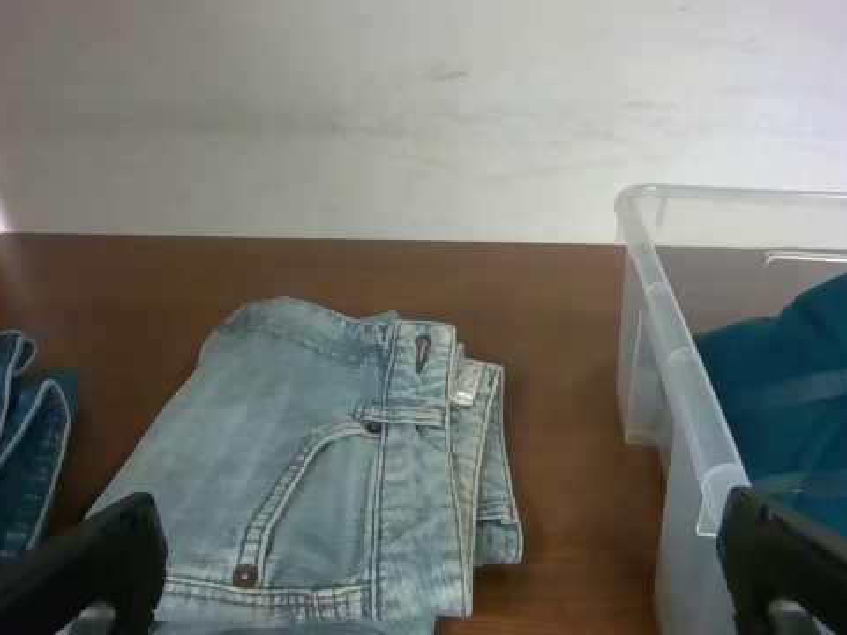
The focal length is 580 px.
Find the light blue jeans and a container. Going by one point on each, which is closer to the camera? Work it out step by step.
Light blue jeans: at (313, 461), depth ~ 29.7 cm
Container: at (780, 239), depth ~ 35.3 cm
Compare the depths: 29.7 < 35.3
Answer: light blue jeans
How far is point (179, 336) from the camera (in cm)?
46.7
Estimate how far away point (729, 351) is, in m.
0.32
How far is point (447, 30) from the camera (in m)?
0.53
